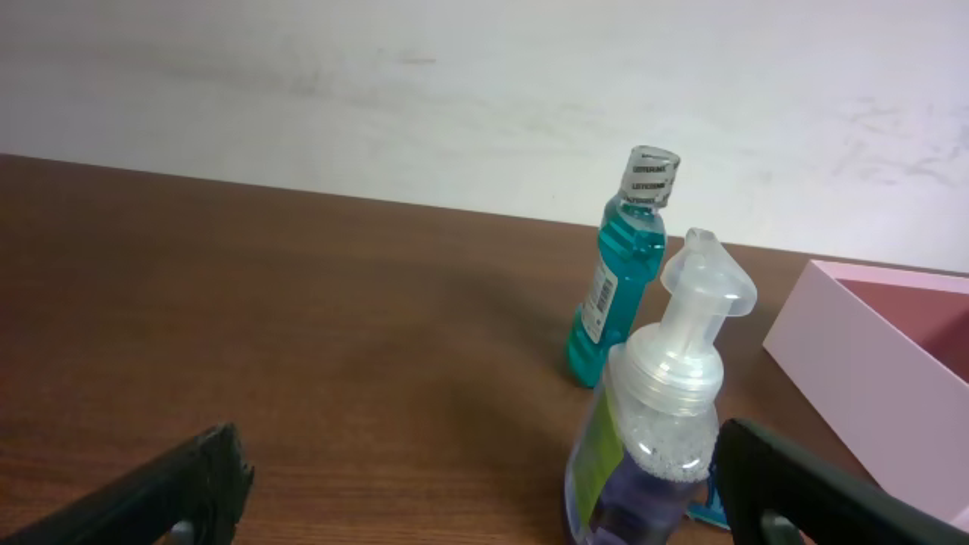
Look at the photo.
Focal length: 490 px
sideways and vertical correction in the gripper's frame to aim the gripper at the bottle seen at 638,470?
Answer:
It's 6.0cm right and 8.1cm down.
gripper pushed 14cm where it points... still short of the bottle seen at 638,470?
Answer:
no
